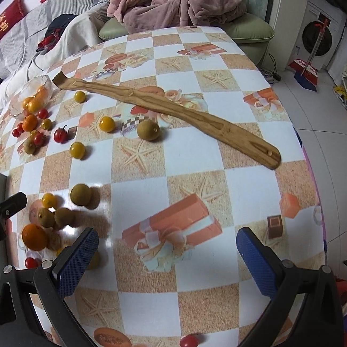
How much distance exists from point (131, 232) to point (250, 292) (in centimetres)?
14.9

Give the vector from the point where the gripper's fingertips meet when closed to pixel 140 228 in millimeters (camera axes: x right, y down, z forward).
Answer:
(-31, 15, 38)

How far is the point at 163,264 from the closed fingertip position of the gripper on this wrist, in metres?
0.055

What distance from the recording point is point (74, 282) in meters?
0.063

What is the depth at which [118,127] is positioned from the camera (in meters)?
0.214

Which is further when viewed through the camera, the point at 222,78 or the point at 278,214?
the point at 222,78

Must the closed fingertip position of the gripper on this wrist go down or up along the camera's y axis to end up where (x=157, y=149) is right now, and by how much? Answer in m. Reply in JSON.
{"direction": "up", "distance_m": 0.072}

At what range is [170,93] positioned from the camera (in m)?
0.230

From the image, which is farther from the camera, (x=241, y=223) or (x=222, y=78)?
(x=222, y=78)

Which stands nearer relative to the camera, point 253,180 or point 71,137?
point 253,180

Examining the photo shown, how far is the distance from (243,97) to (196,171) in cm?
14.8

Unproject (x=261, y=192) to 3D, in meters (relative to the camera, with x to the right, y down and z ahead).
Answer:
(0.102, 0.020, 0.168)

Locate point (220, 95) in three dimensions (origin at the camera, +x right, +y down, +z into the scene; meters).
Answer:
(0.073, -0.120, 0.222)

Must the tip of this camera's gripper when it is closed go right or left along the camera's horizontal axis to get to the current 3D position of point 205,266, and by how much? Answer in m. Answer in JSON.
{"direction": "right", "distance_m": 0.037}

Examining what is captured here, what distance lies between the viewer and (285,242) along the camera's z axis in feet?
0.470

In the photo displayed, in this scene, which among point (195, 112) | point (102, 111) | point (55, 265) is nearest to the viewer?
point (55, 265)

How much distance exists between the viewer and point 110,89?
9.27 inches

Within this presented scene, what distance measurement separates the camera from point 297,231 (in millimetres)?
145

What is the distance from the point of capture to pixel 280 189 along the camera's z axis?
0.166 metres

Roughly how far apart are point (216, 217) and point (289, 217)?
93 millimetres

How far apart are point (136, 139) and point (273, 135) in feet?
0.606

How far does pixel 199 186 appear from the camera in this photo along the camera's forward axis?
177 mm

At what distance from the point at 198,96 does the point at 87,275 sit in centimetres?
28.3

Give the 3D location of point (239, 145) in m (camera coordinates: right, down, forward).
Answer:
(0.078, -0.033, 0.181)

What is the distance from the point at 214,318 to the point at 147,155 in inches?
8.11

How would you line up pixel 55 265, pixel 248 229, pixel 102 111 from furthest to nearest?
pixel 102 111 > pixel 248 229 > pixel 55 265

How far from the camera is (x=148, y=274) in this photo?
146 millimetres
